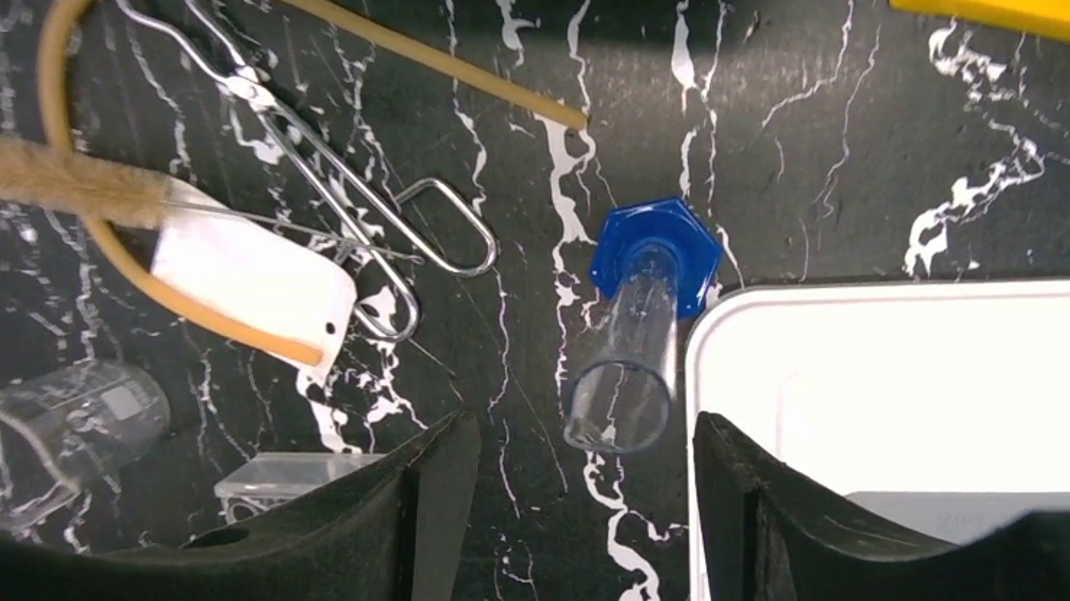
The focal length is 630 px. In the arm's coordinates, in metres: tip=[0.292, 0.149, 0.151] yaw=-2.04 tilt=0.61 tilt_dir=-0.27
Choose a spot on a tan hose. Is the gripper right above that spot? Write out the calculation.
Tan hose: at (164, 299)
Spot straight below the gripper: (633, 308)
Gap right in the picture ≈ -0.220 m
Gap up in the picture ≈ 0.002 m
Picture right, in the arm's axes = (cos(yaw), sin(yaw)) = (cos(-2.04), sin(-2.04)) = (-0.452, -0.892)
Picture up, in the arm's axes = (-sin(yaw), cos(yaw)) = (0.892, -0.452)
Move = gap right × picture right + gap up × picture up = -0.220 × (-0.452, -0.892) + 0.002 × (0.892, -0.452) = (0.101, 0.195) m
Goal = tip + move = (0.292, 0.149) + (0.101, 0.195) = (0.393, 0.344) m
Length of the move = √(0.101² + 0.195²) = 0.220 m
Lined up (within 0.02 m)? 0.220 ≥ 0.02, so no
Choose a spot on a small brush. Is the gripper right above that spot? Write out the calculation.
Small brush: at (57, 180)
Spot straight below the gripper: (633, 308)
Gap right in the picture ≈ -0.241 m
Gap up in the picture ≈ 0.056 m
Picture right, in the arm's axes = (cos(yaw), sin(yaw)) = (cos(-2.04), sin(-2.04)) = (-0.452, -0.892)
Picture up, in the arm's axes = (-sin(yaw), cos(yaw)) = (0.892, -0.452)
Move = gap right × picture right + gap up × picture up = -0.241 × (-0.452, -0.892) + 0.056 × (0.892, -0.452) = (0.159, 0.190) m
Goal = tip + move = (0.292, 0.149) + (0.159, 0.190) = (0.451, 0.339) m
Length of the move = √(0.159² + 0.190²) = 0.248 m
Lined up (within 0.02 m)? 0.248 ≥ 0.02, so no
